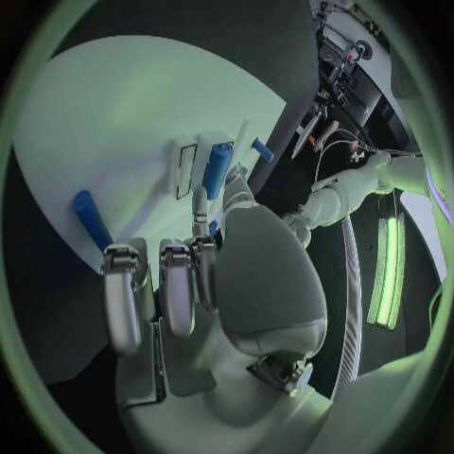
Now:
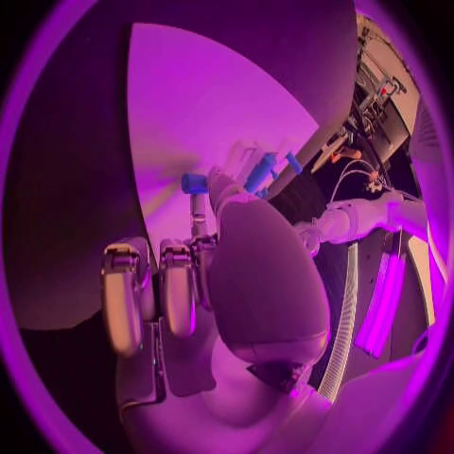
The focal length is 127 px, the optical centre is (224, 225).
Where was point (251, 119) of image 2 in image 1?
[180, 107]
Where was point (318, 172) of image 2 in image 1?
[298, 156]
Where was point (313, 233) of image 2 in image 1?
[302, 221]
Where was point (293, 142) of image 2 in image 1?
[257, 126]
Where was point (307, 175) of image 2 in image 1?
[288, 162]
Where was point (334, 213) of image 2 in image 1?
[320, 193]
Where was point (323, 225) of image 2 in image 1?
[311, 210]
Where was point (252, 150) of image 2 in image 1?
[193, 147]
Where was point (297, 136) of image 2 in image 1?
[261, 118]
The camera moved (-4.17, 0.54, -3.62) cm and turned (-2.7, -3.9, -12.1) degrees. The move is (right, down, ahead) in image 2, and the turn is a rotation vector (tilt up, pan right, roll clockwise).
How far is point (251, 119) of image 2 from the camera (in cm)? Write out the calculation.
Match in image 1: (180, 107)
Lens distortion: too large to triangulate
Estimated depth ≈ 11.7 cm
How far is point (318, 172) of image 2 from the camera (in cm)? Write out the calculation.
Match in image 1: (298, 156)
Lens distortion: too large to triangulate
Estimated depth ≈ 169.0 cm
